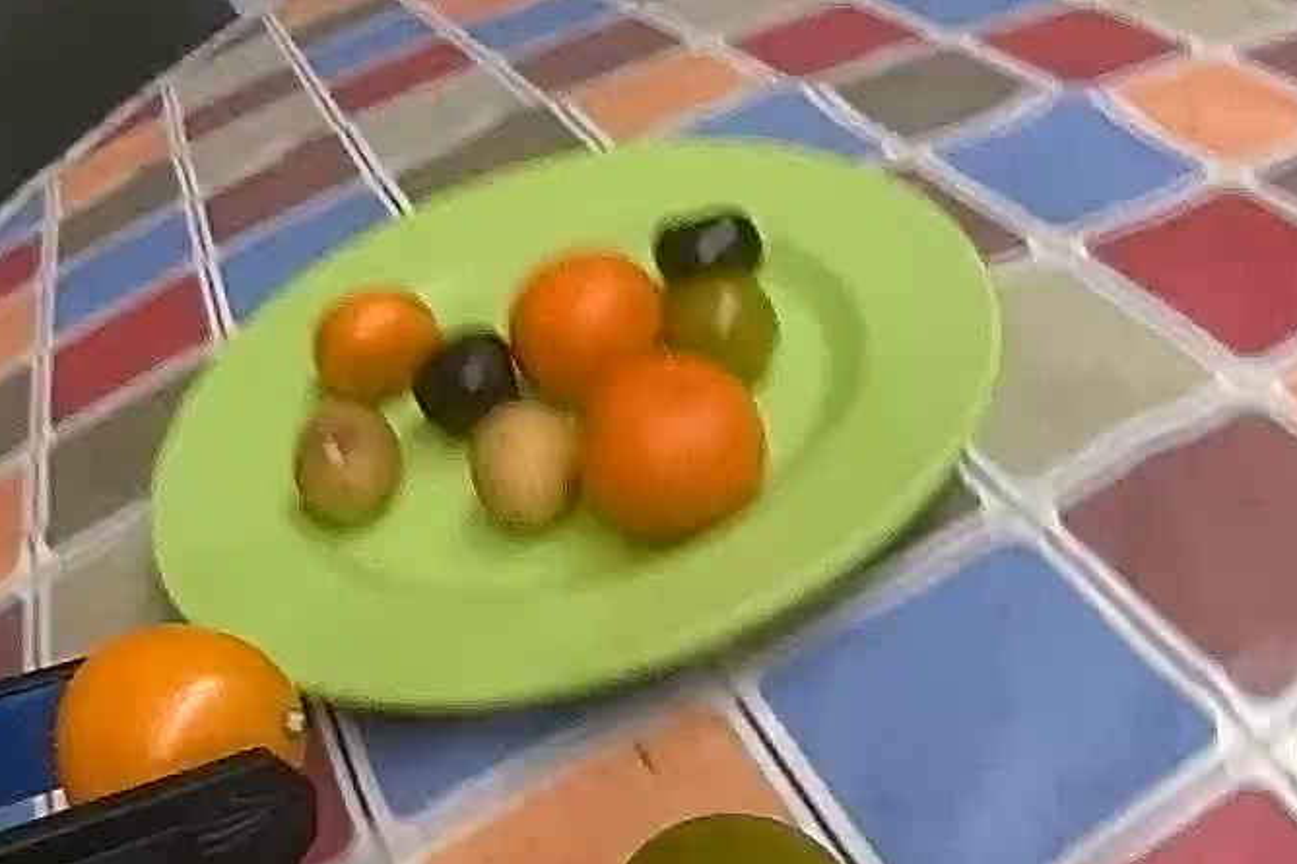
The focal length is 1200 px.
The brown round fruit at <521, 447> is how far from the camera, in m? 0.259
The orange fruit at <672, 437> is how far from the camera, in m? 0.242
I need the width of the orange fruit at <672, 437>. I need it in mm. 38
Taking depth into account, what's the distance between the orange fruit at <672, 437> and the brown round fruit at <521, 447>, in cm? 3.8
